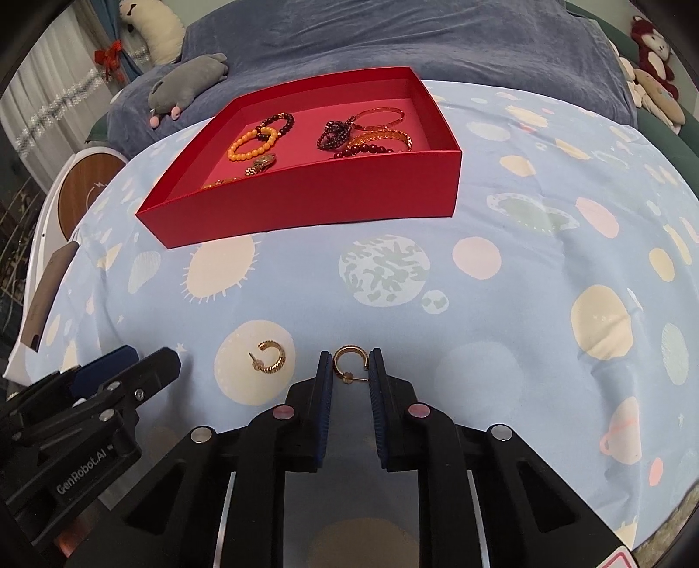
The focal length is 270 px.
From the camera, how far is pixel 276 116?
0.299 metres

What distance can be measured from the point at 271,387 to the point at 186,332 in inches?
3.00

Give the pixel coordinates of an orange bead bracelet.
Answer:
[254, 144]

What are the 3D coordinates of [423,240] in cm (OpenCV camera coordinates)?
(4.4, -3.3, 15.7)

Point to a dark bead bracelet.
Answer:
(278, 125)

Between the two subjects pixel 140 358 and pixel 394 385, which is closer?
pixel 394 385

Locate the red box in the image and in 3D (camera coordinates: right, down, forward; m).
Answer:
(315, 197), at (-0.022, -0.058, 0.155)

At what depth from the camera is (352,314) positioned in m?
0.141

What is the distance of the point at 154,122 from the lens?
2.447ft

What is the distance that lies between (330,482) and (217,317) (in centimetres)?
11.6

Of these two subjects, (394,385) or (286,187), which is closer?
(394,385)

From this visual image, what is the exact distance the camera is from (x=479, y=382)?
11.0 cm

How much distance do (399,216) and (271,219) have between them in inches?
3.35

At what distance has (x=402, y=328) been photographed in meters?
0.132

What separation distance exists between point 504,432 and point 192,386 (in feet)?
0.512

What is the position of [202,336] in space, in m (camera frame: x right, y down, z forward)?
(-0.093, 0.027, 0.150)

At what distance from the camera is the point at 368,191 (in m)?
0.150

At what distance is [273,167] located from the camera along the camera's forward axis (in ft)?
0.767

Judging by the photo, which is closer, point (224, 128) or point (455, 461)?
point (455, 461)

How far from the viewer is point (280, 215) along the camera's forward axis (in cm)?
16.9
